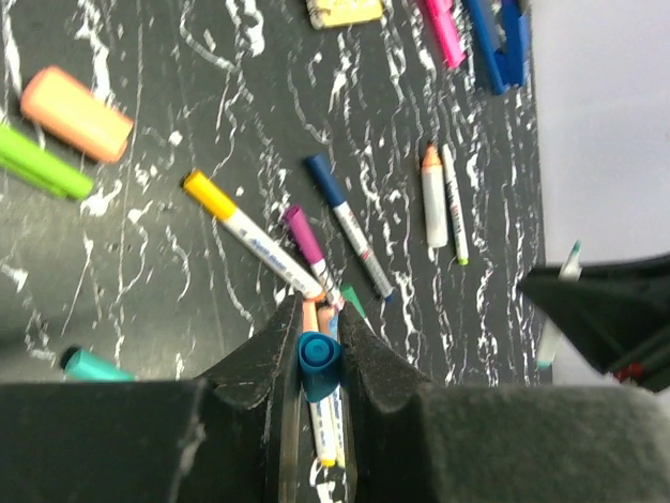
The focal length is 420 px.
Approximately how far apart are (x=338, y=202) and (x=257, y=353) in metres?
0.226

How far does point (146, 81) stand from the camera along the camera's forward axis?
0.710ft

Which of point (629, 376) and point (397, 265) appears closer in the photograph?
point (629, 376)

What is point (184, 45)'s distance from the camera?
9.14 inches

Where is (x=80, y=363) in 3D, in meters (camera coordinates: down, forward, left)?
(0.050, 0.185, 0.115)

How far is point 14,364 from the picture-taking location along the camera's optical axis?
17.4 cm

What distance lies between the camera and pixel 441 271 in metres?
0.435

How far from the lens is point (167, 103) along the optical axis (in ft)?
0.737

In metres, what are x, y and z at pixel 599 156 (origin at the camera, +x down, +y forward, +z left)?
(-0.143, 0.638, -0.401)

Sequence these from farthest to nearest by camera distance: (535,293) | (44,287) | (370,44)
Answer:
(370,44), (535,293), (44,287)

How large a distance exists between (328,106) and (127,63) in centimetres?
14.6

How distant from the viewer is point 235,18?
257mm

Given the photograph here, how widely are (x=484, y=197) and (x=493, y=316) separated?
0.489 ft

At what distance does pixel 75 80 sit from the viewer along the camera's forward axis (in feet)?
0.630

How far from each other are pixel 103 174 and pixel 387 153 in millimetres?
237

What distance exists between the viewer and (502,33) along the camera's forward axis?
0.518m

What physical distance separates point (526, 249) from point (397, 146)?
334 mm

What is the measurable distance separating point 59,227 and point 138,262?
0.130 feet

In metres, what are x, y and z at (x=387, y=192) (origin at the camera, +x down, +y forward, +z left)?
(-0.052, 0.369, -0.046)

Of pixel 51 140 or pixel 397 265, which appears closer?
pixel 51 140

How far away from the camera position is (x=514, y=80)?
52.4 centimetres

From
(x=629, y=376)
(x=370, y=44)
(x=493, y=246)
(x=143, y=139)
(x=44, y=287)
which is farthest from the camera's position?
(x=493, y=246)

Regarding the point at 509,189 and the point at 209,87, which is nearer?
the point at 209,87
